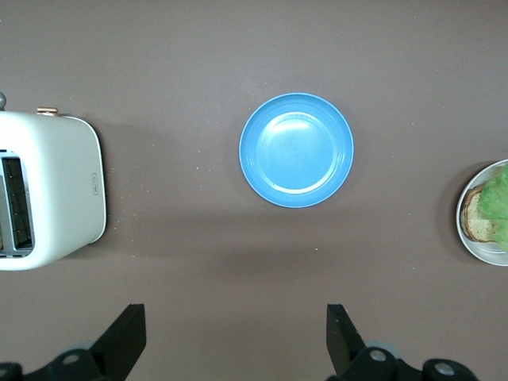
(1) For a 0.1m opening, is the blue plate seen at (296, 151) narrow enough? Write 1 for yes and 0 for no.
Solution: 0
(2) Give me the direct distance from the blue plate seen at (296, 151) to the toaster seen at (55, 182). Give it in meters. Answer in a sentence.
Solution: I get 0.377m.
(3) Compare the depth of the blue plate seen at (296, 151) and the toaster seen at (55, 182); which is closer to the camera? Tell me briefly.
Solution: the toaster
